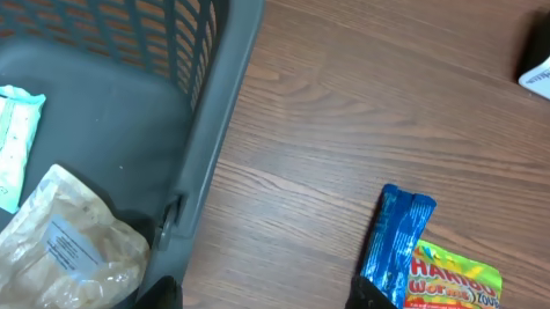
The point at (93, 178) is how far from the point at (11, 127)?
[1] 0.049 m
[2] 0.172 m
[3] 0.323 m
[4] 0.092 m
4
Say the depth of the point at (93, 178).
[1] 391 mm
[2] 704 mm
1
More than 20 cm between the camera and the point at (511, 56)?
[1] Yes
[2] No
1
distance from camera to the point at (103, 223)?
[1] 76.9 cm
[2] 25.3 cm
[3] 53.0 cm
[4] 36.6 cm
4
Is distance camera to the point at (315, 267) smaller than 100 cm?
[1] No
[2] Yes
2
